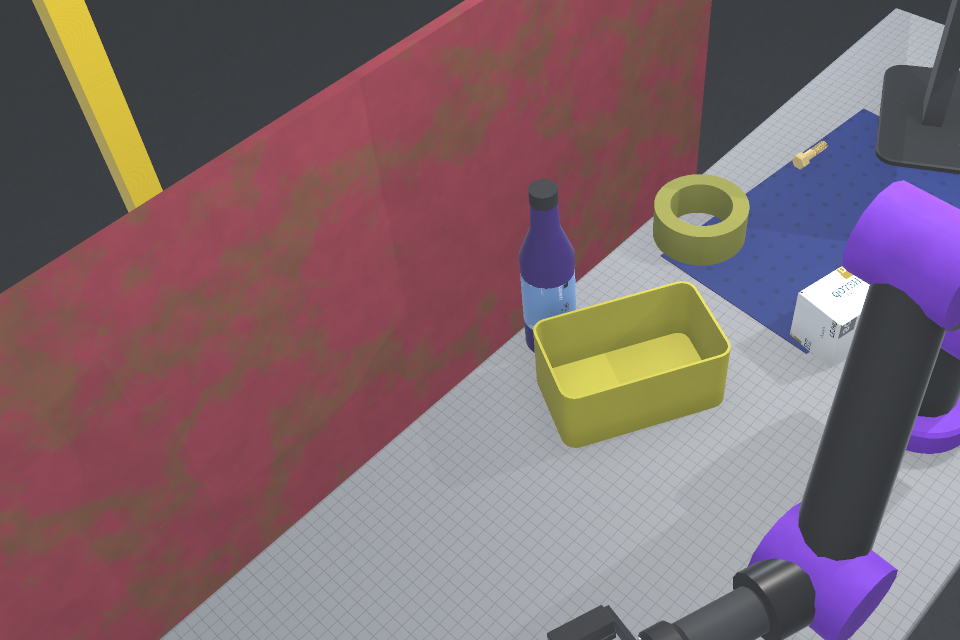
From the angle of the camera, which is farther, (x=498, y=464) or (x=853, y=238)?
(x=498, y=464)

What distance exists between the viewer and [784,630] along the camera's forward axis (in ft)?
2.846

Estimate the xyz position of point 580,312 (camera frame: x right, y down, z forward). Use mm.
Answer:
(109, -8, 1131)

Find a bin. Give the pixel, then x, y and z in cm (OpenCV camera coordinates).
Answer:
(627,355), at (16.9, 4.1, 119.0)

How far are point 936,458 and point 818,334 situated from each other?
17.6 cm

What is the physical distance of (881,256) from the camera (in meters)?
0.818

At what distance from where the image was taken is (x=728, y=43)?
2825mm

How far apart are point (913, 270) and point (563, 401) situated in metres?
0.381

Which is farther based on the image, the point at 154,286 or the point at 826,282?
the point at 154,286

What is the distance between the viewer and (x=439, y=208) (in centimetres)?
157.9

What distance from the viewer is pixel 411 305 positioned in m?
1.649

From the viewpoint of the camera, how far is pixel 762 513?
1.043 metres

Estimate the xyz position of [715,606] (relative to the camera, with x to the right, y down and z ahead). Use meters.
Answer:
(0.199, 0.242, 0.876)

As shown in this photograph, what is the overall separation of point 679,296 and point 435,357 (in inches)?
27.22

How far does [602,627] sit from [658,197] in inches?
23.34

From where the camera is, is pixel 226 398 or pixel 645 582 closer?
pixel 645 582

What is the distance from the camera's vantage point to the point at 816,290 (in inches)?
44.77

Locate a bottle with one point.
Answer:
(545, 261)

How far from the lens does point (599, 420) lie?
108.9 centimetres
